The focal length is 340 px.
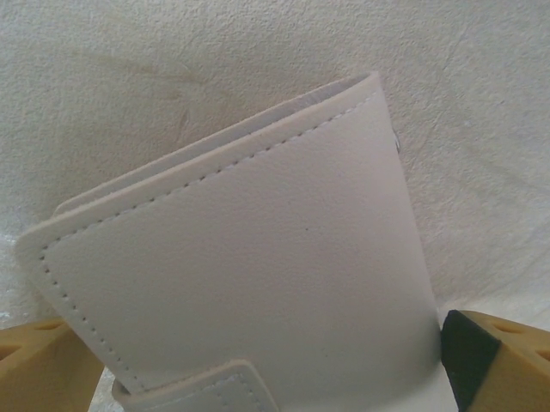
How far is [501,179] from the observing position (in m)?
0.10

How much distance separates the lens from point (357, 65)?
0.08 m

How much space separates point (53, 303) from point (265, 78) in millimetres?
63

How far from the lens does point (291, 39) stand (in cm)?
7.6

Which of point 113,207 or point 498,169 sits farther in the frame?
point 498,169

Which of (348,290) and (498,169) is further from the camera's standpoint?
(498,169)

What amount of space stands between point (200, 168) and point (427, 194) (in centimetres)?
6.7

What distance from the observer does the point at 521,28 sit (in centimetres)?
8.2

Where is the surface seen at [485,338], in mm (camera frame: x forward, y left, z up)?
(76, -48, -30)

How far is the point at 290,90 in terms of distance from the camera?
0.08 metres

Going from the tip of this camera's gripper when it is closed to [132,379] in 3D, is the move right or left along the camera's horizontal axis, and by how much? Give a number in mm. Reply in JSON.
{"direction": "left", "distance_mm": 30}

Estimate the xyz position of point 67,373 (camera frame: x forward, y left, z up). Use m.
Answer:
(0.077, 0.047, -0.039)

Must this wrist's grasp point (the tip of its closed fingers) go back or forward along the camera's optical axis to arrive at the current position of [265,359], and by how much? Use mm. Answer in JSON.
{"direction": "back", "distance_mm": 23}

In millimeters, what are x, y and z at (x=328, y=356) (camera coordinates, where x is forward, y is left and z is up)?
(75, -12, -34)

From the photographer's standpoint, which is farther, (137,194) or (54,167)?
(54,167)

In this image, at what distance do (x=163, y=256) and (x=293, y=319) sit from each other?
2.9cm

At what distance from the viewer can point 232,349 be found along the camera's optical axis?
69mm

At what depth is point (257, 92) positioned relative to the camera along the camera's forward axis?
0.08 meters

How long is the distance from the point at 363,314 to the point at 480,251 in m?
0.05

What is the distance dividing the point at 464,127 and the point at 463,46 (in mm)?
20

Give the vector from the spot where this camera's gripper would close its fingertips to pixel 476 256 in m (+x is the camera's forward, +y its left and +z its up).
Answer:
(0.010, -0.062, 0.018)

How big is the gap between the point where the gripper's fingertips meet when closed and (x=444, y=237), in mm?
56

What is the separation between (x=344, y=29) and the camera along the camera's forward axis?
0.08 m

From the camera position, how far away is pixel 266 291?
0.07m

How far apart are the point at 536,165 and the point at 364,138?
66mm
